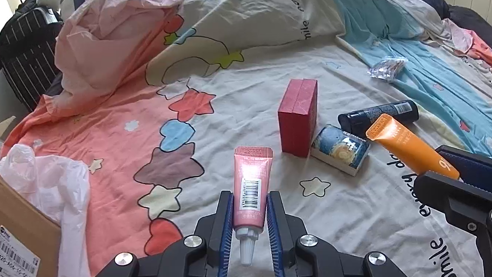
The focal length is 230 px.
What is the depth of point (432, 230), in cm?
17.9
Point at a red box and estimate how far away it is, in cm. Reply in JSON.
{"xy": [298, 120], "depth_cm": 23.5}
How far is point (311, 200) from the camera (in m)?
0.23
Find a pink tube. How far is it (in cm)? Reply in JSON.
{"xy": [252, 187], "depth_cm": 12.0}
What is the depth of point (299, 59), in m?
0.43
